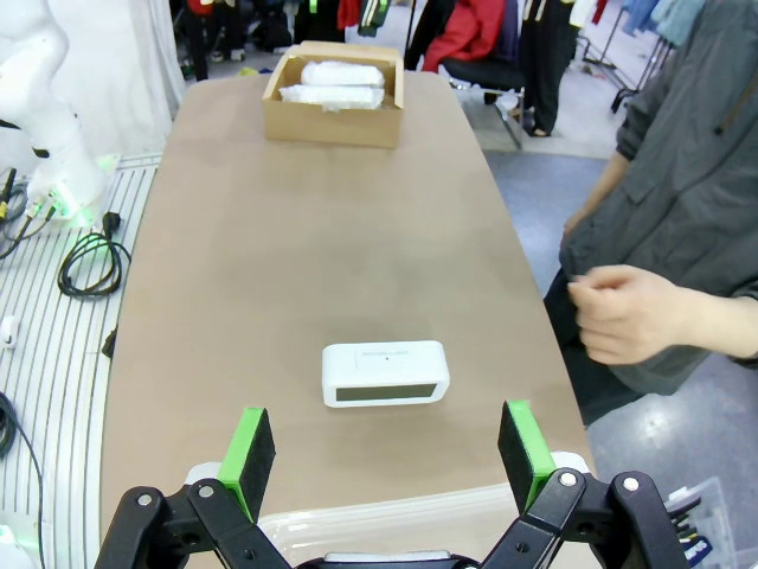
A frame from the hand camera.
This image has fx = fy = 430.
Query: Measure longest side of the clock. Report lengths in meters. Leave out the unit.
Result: 0.131
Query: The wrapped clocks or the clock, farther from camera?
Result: wrapped clocks
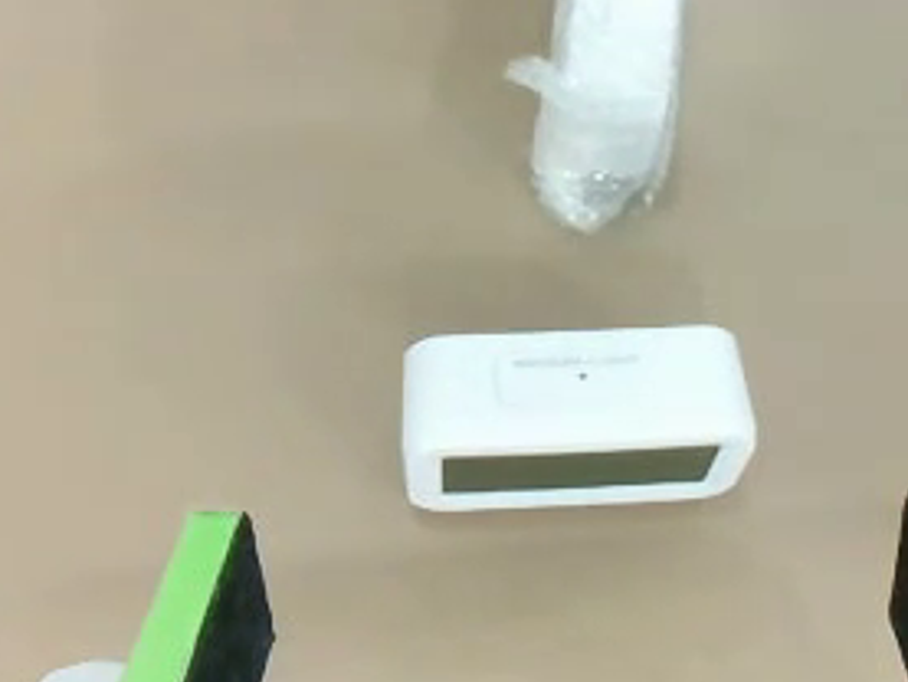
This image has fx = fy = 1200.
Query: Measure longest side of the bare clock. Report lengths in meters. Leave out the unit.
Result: 0.131
